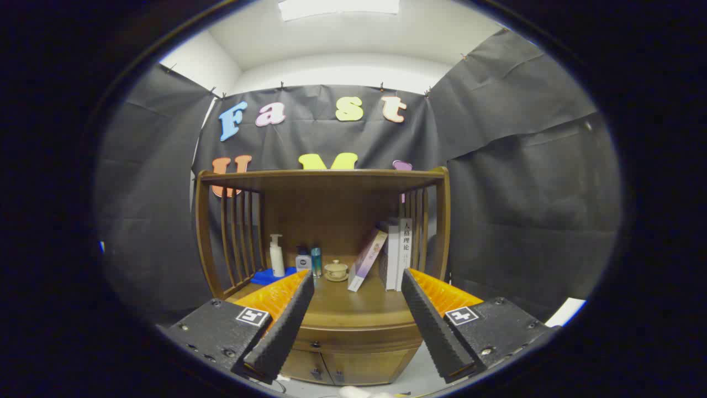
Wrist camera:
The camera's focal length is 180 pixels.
The additional distance from the camera to the spot at (x=373, y=95), beyond the tabletop at (x=354, y=307), is 714 millimeters.
Between the spot at (x=254, y=126) and the spot at (x=374, y=224), the object deeper in the scene is the spot at (x=254, y=126).
Looking at the spot at (x=364, y=118) and the spot at (x=410, y=184), the one further back is the spot at (x=364, y=118).
Between the spot at (x=483, y=184) and the spot at (x=380, y=299), the one closer to the camera is the spot at (x=380, y=299).
The distance of the spot at (x=374, y=224) from the tabletop at (x=354, y=307) is about 342 millimeters.
Measured in 3D, the distance from the spot at (x=380, y=299) to the spot at (x=373, y=95) is 1416 millimeters.
